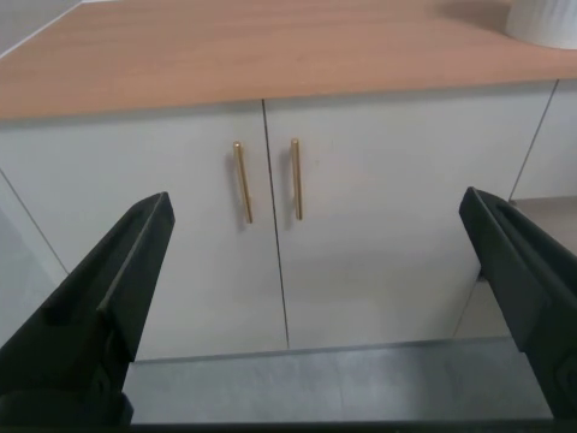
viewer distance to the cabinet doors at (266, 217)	65.7 centimeters.
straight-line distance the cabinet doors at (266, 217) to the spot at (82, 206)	28.6 centimeters.
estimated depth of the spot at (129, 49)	61.5 centimeters.
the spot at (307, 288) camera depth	79.4 centimeters.
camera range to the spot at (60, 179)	57.4 centimeters.
